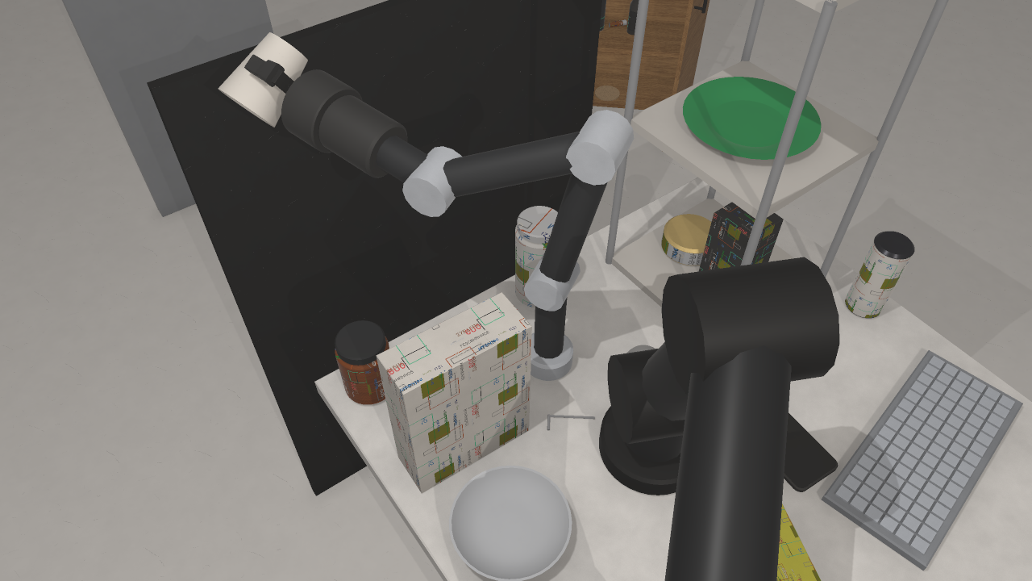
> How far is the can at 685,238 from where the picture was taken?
About 1200 millimeters
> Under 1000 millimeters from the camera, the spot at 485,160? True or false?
True
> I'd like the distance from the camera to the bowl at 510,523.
About 946 millimeters
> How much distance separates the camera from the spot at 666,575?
About 582 millimeters
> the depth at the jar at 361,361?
About 984 millimeters
